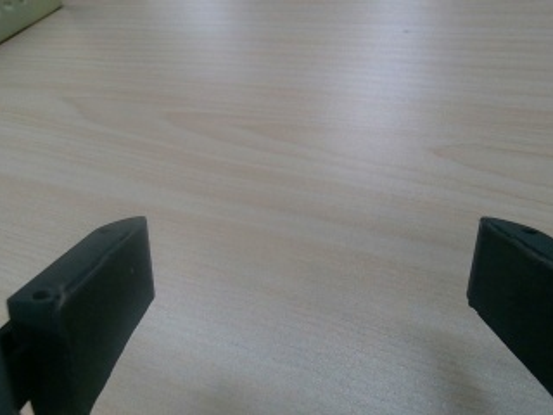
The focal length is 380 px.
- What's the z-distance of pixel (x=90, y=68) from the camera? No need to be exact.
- ~11 inches.
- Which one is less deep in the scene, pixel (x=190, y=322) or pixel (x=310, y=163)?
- Pixel (x=190, y=322).
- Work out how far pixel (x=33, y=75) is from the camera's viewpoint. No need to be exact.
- ~11 inches.
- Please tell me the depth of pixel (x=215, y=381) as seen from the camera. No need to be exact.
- ~5 inches.
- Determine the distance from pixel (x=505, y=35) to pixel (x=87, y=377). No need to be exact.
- ~11 inches.
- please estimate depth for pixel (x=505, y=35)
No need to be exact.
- ~9 inches.
